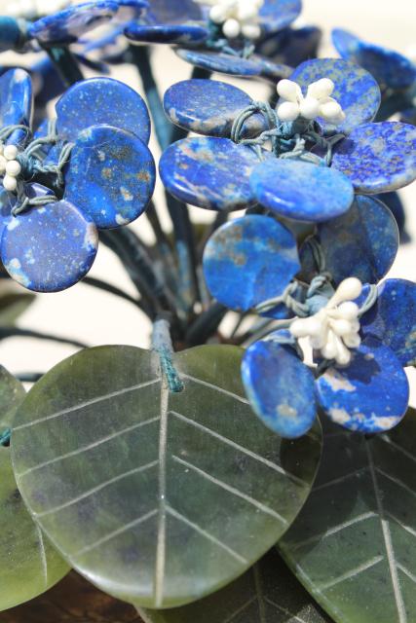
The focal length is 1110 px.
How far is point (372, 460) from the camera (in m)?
0.187
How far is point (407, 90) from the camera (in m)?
0.231
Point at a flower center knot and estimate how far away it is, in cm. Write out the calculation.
Location: (334, 324)
Edges: (320, 352), (358, 279)
Apparent size = √((358 - 320)² + (352 - 279)²) = 82 px
True size ≈ 1.2 cm
Distance = focal length · true size / apparent size = 1110 · 1.2 / 82 = 16.2 cm
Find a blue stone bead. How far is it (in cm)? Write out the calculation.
Location: (110, 176)
Edges: (101, 126), (119, 226)
Apparent size = √((119 - 101)² + (226 - 126)²) = 102 px
True size ≈ 1.6 cm
Distance = focal length · true size / apparent size = 1110 · 1.6 / 102 = 17.4 cm
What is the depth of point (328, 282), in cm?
17.0
